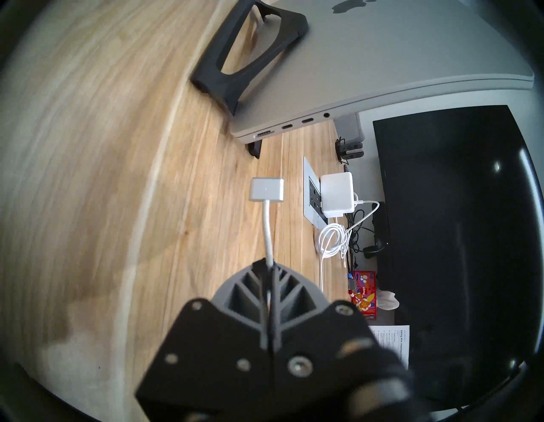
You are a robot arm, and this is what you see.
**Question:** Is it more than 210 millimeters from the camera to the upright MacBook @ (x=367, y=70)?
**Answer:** No.

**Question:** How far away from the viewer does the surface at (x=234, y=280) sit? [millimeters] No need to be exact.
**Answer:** 96

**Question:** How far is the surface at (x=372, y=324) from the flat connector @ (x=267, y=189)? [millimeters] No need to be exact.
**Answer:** 1182

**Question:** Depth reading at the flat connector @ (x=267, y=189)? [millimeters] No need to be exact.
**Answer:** 114

